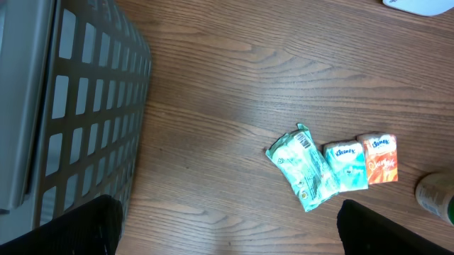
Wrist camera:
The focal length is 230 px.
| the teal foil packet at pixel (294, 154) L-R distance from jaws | 4.0 inches to the right |
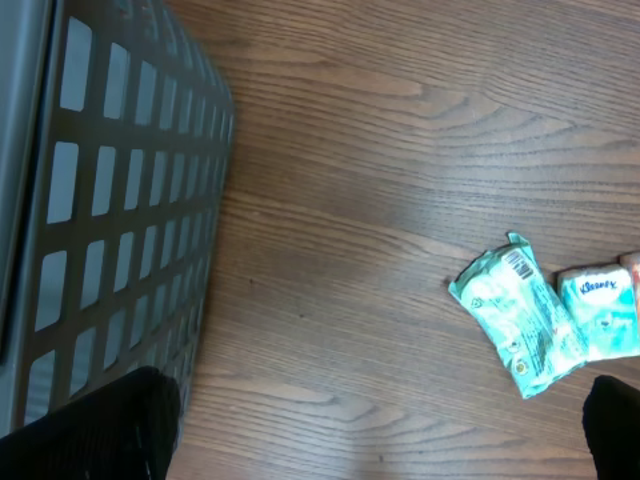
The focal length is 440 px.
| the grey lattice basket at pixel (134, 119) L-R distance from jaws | 3.8 inches to the left |
